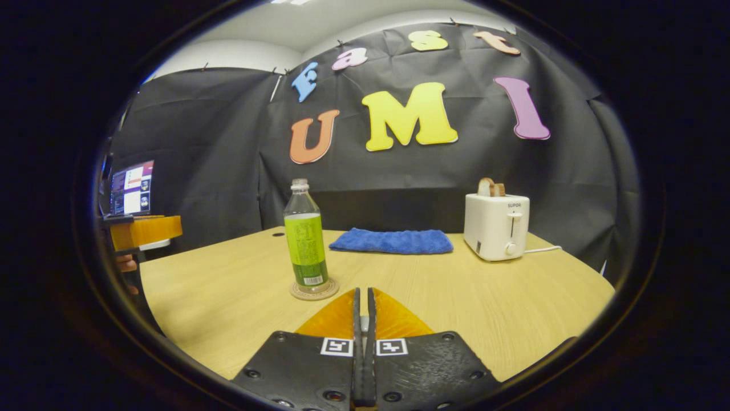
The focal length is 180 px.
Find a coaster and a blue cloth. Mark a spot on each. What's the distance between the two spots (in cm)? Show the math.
Coaster: pixel (313, 289), depth ≈ 26.0 cm
Blue cloth: pixel (393, 241), depth ≈ 51.1 cm
Gap across the image ≈ 16.7 cm
Depth gap = 51.1 - 26.0 = 25.1 cm
Straight-line distance = √(gap across the image² + depth gap²) = √(16.7² + 25.1²) = 30.1 cm
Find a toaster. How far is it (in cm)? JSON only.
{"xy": [497, 226], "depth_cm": 31.5}
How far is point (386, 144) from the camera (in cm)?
65.7
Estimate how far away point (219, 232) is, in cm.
82.1
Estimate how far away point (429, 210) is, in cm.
60.6
